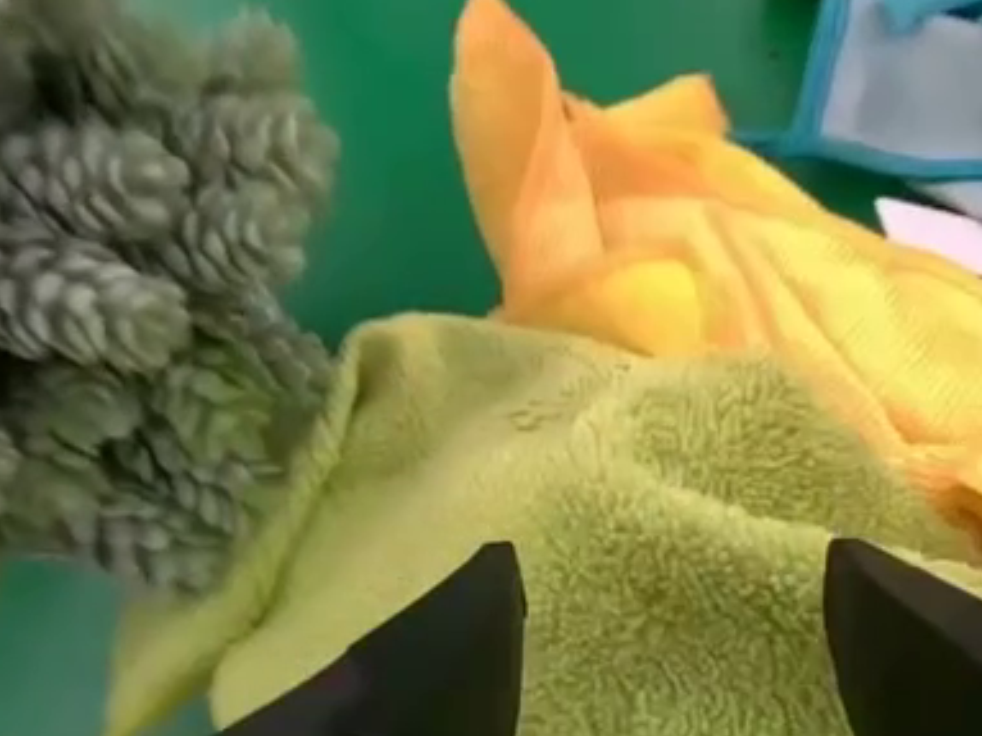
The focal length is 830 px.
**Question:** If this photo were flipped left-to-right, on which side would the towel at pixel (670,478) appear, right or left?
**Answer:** Left.

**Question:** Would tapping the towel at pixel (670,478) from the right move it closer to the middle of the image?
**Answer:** Yes.

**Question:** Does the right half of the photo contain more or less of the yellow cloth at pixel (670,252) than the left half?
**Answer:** More.

